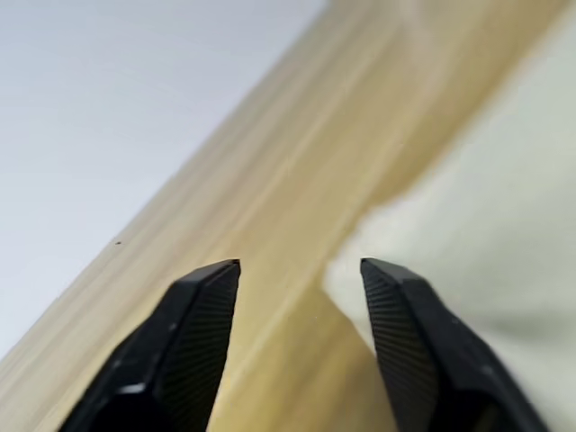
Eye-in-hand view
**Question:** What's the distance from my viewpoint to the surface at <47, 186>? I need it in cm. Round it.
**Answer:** Around 36 cm

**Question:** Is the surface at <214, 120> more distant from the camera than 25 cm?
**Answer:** Yes

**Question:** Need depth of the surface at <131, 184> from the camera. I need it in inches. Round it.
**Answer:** Around 17 in

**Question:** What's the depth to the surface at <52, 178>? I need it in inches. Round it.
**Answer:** Around 14 in

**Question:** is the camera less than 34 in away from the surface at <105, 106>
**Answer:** Yes

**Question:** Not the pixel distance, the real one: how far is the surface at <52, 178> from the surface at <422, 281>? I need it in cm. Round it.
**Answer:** Around 47 cm

